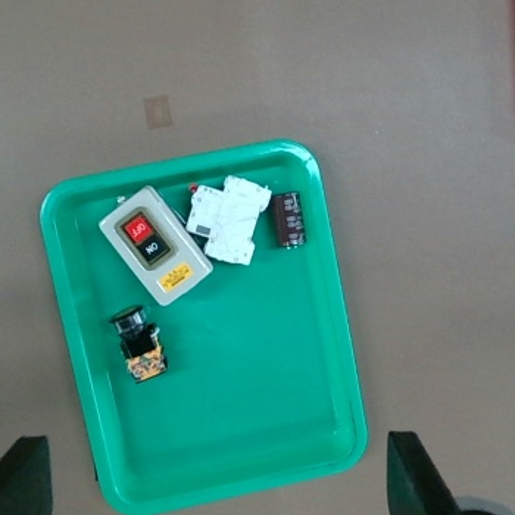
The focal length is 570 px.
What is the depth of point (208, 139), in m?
0.553
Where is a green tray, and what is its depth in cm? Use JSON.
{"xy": [255, 406], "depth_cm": 57.3}
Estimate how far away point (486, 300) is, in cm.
58.6
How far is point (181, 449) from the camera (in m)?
0.571
